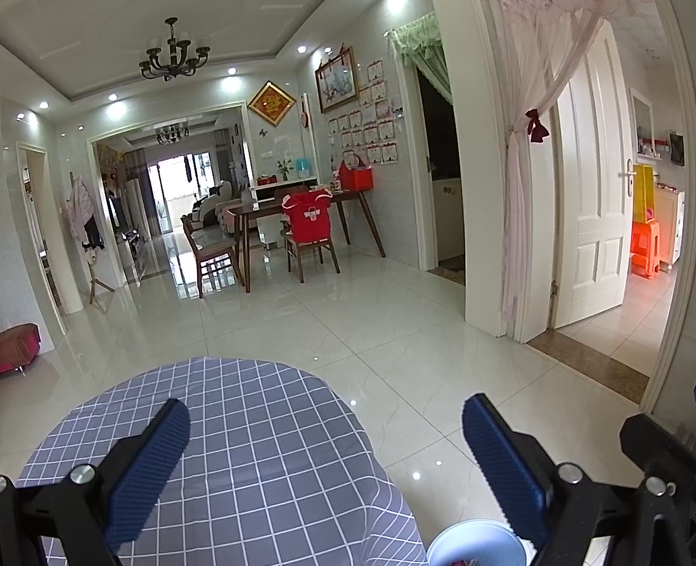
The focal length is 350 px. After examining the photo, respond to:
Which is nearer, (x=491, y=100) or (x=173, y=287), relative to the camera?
(x=491, y=100)

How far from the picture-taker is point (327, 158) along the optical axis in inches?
162.87

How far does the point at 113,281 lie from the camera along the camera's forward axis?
382.3cm

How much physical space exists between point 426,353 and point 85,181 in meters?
4.384

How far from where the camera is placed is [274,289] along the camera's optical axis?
10.154 ft

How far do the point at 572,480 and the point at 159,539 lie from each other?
393 millimetres

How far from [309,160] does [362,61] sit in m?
1.885

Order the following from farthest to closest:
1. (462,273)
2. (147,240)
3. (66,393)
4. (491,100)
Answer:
(147,240)
(462,273)
(66,393)
(491,100)

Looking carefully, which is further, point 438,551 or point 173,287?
point 173,287

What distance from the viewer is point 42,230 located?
288.0 centimetres

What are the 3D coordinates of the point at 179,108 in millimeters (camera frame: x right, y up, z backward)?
(-2122, 2301, -3754)

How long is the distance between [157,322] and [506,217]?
9.049 feet

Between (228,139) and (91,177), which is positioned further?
(228,139)

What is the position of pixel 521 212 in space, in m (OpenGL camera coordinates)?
(0.846, 0.348, -1.531)

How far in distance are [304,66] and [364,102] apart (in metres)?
1.519

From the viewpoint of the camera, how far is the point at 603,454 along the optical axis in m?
0.947

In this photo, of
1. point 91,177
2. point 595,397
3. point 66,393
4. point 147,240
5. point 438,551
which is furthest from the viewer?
point 147,240

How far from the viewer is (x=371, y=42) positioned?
265.7 centimetres

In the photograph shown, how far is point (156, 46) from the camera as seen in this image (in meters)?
2.066

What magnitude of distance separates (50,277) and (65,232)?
0.578 metres

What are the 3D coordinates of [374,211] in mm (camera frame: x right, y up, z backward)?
(276, 723, -3522)

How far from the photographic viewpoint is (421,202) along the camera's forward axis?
2.871m

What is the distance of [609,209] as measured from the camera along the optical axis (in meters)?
1.677
